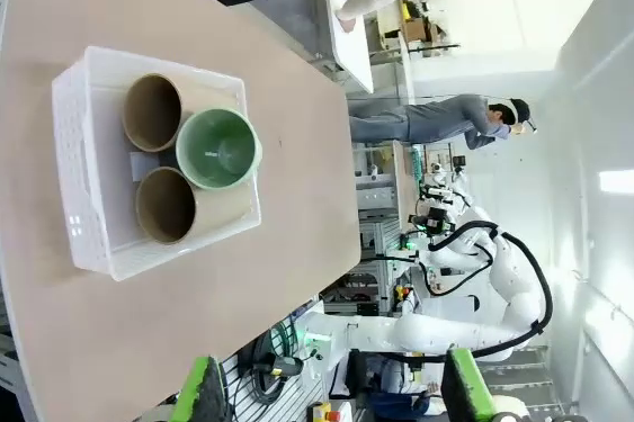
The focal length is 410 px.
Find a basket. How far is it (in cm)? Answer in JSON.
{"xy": [78, 185], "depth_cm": 33.7}
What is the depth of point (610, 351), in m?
2.754
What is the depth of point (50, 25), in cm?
31.1
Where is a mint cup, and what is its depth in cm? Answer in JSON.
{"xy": [219, 151], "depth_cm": 43.6}
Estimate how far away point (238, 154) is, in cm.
42.0
